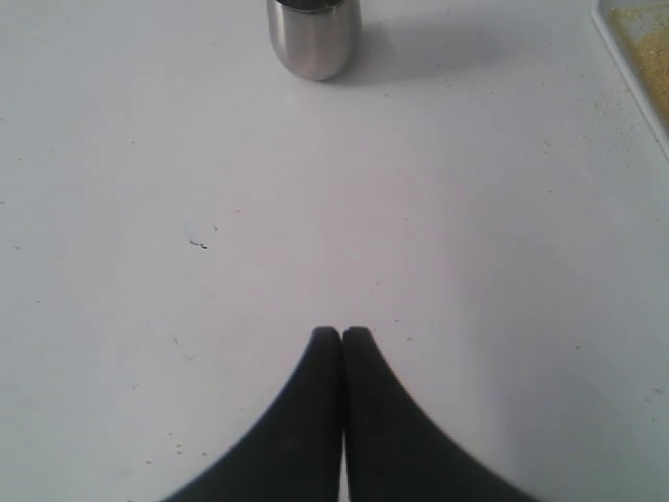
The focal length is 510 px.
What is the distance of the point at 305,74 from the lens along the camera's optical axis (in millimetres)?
421

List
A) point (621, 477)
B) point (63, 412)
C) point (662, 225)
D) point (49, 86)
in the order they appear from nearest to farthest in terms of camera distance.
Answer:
point (621, 477) < point (63, 412) < point (662, 225) < point (49, 86)

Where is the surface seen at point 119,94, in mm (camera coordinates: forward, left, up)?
(433, 178, 111)

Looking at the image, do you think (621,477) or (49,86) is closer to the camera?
(621,477)

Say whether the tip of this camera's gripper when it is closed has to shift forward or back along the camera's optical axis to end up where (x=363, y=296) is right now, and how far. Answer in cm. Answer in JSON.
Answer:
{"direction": "forward", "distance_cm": 22.5}

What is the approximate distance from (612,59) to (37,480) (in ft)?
1.69

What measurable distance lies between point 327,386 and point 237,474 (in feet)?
0.09

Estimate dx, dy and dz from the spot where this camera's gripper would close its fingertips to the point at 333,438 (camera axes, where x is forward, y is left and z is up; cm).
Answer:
(-4.3, 0.2, 0.1)

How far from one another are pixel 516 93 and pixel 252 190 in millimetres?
229

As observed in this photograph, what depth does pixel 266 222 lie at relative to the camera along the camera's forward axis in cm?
37.3

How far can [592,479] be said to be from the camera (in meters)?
0.29

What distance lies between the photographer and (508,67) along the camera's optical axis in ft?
1.43

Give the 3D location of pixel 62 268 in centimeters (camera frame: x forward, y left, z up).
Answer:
(36.0, 18.7, -2.8)

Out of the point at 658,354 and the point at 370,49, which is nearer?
the point at 658,354

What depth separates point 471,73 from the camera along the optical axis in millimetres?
435

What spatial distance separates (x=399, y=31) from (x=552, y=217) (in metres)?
0.21

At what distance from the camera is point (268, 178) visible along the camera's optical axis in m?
0.39

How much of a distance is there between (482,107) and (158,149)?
0.855 feet

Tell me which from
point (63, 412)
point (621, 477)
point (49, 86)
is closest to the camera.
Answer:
point (621, 477)

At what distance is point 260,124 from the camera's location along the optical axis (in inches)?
16.32

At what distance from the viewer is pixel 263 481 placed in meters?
0.06

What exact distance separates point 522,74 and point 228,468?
17.12 inches

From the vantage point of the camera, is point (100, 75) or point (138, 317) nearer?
point (138, 317)

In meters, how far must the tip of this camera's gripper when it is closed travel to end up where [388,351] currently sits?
0.21

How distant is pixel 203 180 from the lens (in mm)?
391

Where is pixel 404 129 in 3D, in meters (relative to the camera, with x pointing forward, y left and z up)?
(0.409, -0.056, 0.079)

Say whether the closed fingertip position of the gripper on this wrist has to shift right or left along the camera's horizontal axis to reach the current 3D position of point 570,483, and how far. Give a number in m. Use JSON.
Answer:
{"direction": "right", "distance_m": 0.130}
